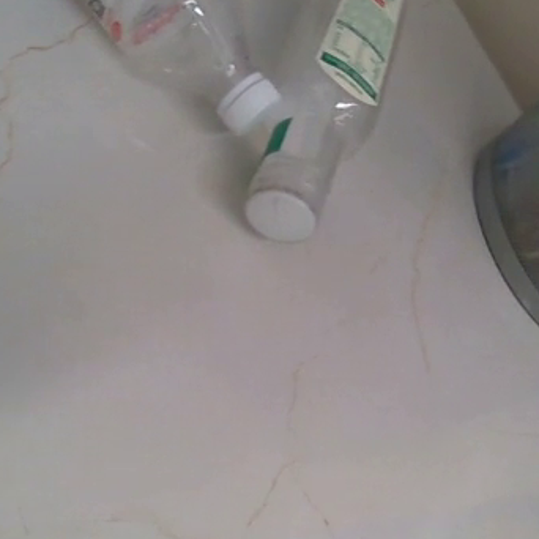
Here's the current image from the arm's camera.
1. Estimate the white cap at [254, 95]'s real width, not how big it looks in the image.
Around 0.020 m, I'd say.
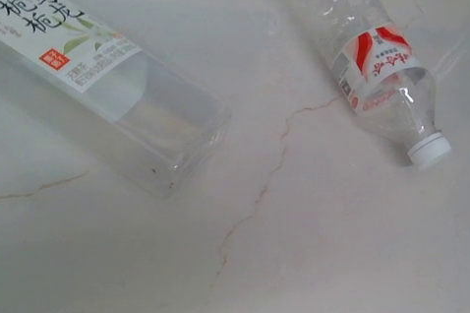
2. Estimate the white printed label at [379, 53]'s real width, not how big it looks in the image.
Around 0.065 m, I'd say.
